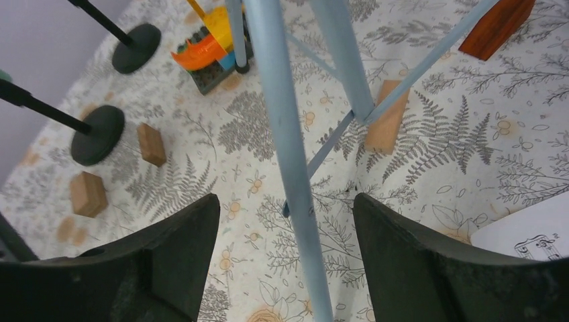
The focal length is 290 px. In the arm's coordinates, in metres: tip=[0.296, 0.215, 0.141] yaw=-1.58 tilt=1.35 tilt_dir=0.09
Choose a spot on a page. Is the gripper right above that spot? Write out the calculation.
Page: at (528, 235)
Going straight down, the gripper lands at: (347, 244)
Gap right in the image ≈ 0.131 m
Gap up in the image ≈ -0.005 m (as if seen from straight overhead; perspective puts the point's pixel above the landing spot)
Image right, in the arm's axes = (cos(yaw), sin(yaw)) = (cos(-1.58), sin(-1.58)) = (-0.009, -1.000)
Image up, in the arm's axes = (-sin(yaw), cos(yaw)) = (1.000, -0.009)
Move = gap right * image right + gap up * image up = 0.131 * (-0.009, -1.000) + (-0.005) * (1.000, -0.009) = (-0.006, -0.131) m
New position = tip + move = (0.296, 0.215) + (-0.006, -0.131) = (0.290, 0.084) m
Length of the move = sqrt((-0.006)^2 + (-0.131)^2) = 0.131 m
Lined up (within 0.02 m)? 0.131 >= 0.02, so no
